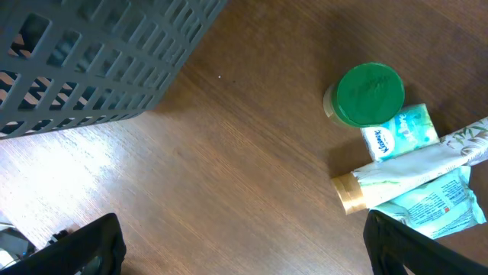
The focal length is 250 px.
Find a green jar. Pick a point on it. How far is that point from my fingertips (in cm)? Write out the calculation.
Where the fingertips would meet: at (242, 225), depth ~ 9.5 cm
Green jar: at (363, 100), depth ~ 25.2 cm
Ahead = object depth - fingertip depth = 25.2 - 9.5 = 15.7 cm
Right of the fingertips ~ 12.1 cm
Down from the fingertips ~ -7.2 cm
Distance = sqrt(ahead**2 + right**2 + down**2) = sqrt(15.7**2 + 12.1**2 + (-7.2)**2) = 21.1 cm
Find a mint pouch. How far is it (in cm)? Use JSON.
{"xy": [406, 134], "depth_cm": 29.7}
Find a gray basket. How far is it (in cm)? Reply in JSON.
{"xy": [94, 56], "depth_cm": 18.5}
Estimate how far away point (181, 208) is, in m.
0.376
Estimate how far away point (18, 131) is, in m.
0.170
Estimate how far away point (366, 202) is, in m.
0.292
